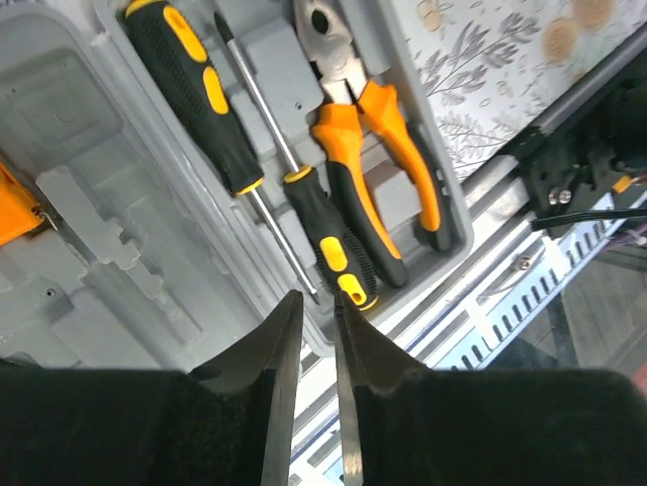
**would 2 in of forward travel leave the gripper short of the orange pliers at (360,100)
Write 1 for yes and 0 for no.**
1

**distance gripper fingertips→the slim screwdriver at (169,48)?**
Roughly 11.1 cm

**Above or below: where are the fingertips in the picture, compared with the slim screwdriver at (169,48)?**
Below

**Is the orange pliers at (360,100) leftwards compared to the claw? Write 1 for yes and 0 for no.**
0

